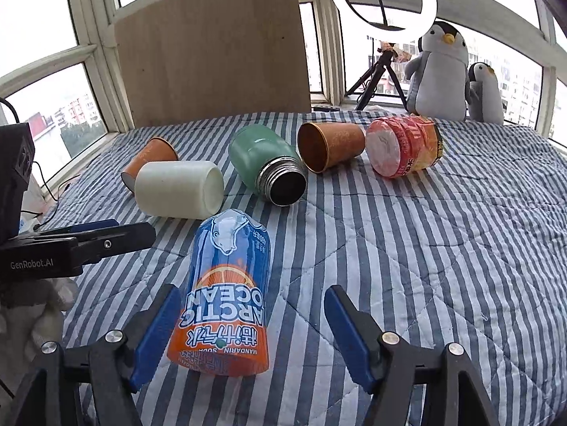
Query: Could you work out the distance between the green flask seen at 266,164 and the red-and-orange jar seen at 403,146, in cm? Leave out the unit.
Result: 17.3
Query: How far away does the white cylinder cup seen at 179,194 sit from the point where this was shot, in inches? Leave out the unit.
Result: 10.5
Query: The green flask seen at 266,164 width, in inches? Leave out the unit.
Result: 2.8
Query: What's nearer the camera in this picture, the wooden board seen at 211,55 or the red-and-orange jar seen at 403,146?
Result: red-and-orange jar
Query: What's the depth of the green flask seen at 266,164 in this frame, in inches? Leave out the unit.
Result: 10.3
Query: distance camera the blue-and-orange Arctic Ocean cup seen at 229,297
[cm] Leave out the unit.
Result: 12.2
